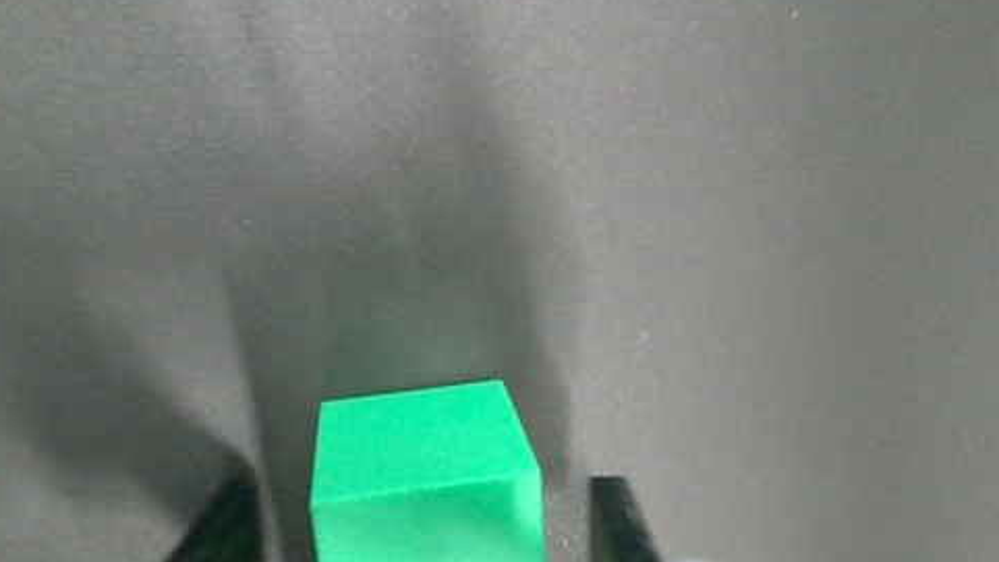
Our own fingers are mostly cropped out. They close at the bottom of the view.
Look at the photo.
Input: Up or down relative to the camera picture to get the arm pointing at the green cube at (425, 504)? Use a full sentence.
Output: Pointing the TCP at the green cube at (425, 504) means moving it in the image up.
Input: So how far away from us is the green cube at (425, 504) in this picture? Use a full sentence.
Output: Relative to the camera, the green cube at (425, 504) sits at a depth of 123 millimeters.
